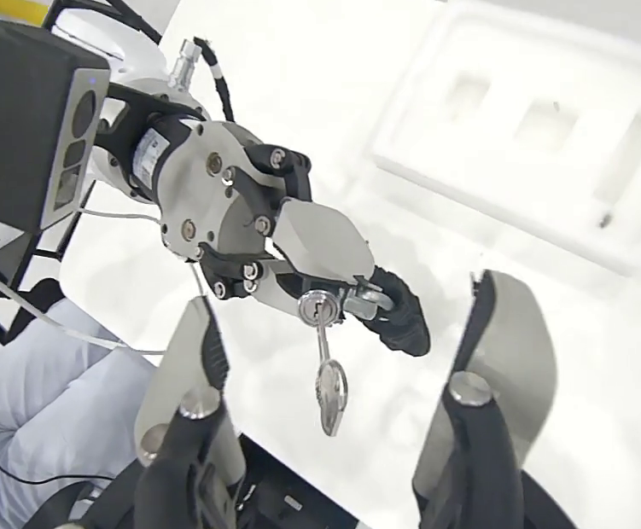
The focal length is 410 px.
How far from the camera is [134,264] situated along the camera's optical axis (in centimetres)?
63.3

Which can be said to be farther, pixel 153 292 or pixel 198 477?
pixel 153 292

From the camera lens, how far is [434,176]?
17.44 inches

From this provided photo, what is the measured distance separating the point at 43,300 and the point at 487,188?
939 millimetres

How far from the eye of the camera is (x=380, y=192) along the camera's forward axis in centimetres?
50.7

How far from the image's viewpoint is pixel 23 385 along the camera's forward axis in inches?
29.30

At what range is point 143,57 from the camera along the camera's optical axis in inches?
11.16

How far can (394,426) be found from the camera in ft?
1.50

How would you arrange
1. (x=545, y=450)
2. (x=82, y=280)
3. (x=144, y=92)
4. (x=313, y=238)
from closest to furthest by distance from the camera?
(x=313, y=238)
(x=144, y=92)
(x=545, y=450)
(x=82, y=280)

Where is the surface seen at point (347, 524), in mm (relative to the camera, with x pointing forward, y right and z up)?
(775, 49, -521)

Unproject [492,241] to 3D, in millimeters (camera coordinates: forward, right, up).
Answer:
(448, 188, 26)

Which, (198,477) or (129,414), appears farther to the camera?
(129,414)

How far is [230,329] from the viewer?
556 mm

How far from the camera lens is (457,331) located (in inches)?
17.61

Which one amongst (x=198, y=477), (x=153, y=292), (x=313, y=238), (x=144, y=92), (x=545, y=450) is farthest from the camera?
(x=153, y=292)

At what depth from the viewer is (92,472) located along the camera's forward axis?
0.69 metres

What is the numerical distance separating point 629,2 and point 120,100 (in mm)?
1287

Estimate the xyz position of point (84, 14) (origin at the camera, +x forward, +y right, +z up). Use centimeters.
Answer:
(28.4, -16.0, 16.9)

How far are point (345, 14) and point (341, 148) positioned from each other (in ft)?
0.61

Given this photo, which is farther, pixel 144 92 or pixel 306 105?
pixel 306 105

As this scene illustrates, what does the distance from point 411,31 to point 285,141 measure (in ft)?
0.69

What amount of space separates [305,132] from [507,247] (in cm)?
29.8

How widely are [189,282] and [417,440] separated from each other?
1.229ft
